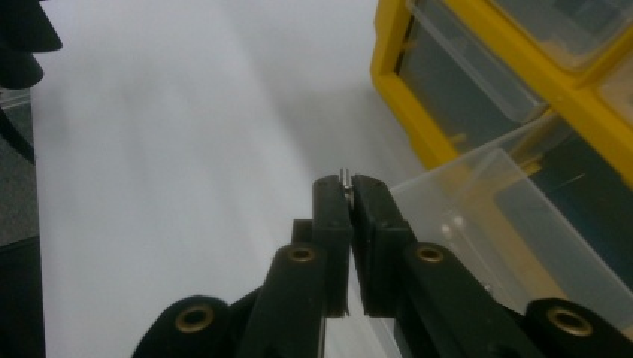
- pixel column 156, row 105 depth (from camera) (m): 0.283
- spatial distance pixel column 551, row 173 to pixel column 185, row 218 (m): 0.269
- pixel column 551, row 114 distance from lens (m): 0.156
- pixel column 102, row 203 depth estimate (m): 0.238
- pixel column 185, row 218 depth estimate (m): 0.235
- pixel column 603, row 146 depth from viewpoint (m): 0.139
- distance camera to pixel column 166, row 41 (m): 0.321
- pixel column 551, row 173 distance from viewpoint (m): 0.236
